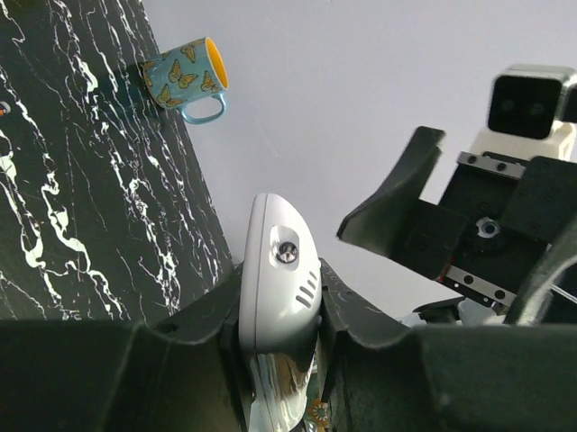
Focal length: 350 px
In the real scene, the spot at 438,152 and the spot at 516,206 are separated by 6.1 cm, point to point.
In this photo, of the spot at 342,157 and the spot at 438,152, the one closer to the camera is the spot at 438,152.
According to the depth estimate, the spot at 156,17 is 66.3 cm from the camera.
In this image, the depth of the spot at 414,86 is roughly 69.2 cm.
